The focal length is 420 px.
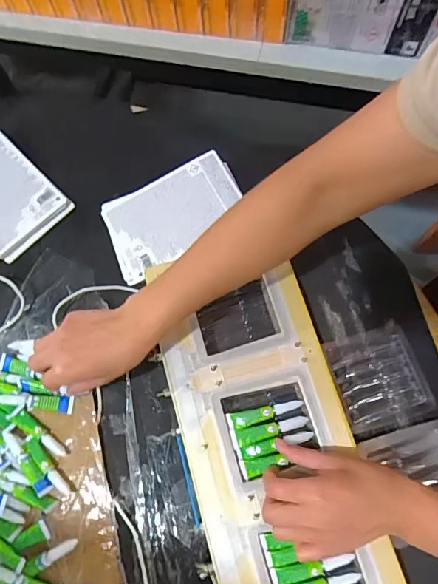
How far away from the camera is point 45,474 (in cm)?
43.3

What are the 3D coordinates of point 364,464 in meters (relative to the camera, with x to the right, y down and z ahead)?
(0.132, 0.158, 0.376)

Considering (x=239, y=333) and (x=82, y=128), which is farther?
(x=82, y=128)

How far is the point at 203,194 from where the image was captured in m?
0.54

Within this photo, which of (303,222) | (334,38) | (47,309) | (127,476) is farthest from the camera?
(334,38)

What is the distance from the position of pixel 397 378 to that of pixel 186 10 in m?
0.57

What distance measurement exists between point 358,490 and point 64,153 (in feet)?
1.91

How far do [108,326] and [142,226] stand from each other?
0.18 metres

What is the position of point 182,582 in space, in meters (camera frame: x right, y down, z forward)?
(-0.038, 0.298, 0.411)

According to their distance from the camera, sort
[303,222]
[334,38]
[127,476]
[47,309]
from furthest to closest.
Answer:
[334,38]
[47,309]
[127,476]
[303,222]

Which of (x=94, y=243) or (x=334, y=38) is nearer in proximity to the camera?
(x=94, y=243)

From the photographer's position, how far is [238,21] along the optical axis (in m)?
0.61

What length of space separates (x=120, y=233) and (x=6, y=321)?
17.9cm

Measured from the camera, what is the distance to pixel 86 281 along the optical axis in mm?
524

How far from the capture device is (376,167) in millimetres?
323

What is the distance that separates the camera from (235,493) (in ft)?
1.34

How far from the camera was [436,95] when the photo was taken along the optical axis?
256mm

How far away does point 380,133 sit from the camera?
1.027 feet

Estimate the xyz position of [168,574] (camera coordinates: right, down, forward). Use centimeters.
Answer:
(-5.2, 29.2, 41.3)

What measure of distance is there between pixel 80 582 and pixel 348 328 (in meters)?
0.40

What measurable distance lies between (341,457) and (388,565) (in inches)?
4.72

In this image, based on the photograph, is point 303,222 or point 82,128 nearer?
point 303,222

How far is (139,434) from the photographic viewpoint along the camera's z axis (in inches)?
18.29
